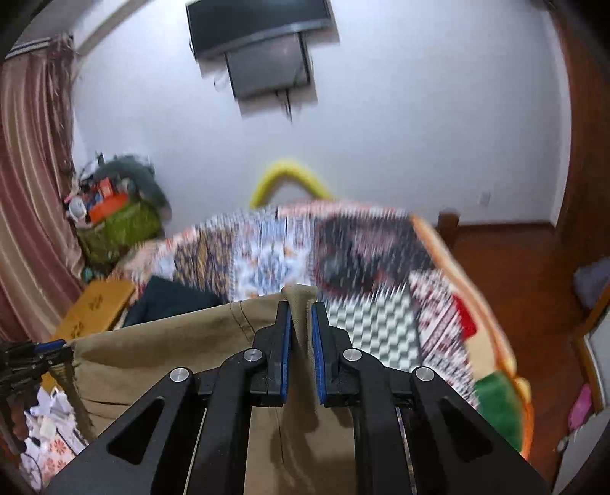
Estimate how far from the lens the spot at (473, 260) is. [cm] Maybe 110.4 cm.
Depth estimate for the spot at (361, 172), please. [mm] Estimated at 1251 mm.
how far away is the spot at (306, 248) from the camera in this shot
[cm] The camera is 54.4 cm from the spot at (306, 248).
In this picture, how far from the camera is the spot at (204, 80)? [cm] I'd estimate 99.9 cm.
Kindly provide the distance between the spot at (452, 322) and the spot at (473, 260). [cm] They're about 112.4 cm apart.
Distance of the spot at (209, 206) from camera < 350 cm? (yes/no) Yes
